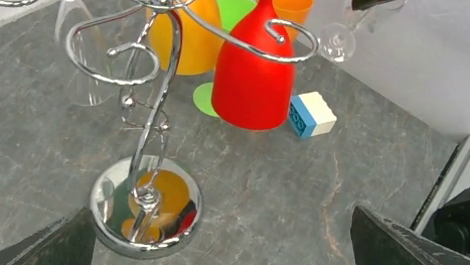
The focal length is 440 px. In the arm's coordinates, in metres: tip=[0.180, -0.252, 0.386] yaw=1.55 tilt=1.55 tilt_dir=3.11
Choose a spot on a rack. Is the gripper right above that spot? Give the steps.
Rack: pixel (151, 231)
Spot straight below the gripper: below the picture
Gap right in the picture ~ -0.033 m
Gap up in the picture ~ 0.183 m
Picture right, in the arm's axes = (cos(yaw), sin(yaw)) = (cos(1.55), sin(1.55)) = (0.021, 1.000)
Picture up, in the arm's axes = (-sin(yaw), cos(yaw)) = (-1.000, 0.021)
Move = gap right * picture right + gap up * picture up = -0.033 * (0.021, 1.000) + 0.183 * (-1.000, 0.021) = (-0.184, -0.029) m
Goal = tip + move = (0.180, -0.252) + (-0.184, -0.029) = (-0.004, -0.281) m
Distance to move = sqrt((-0.184)**2 + (-0.029)**2) = 0.186 m
Lined up (within 0.02 m)? 0.186 >= 0.02, so no
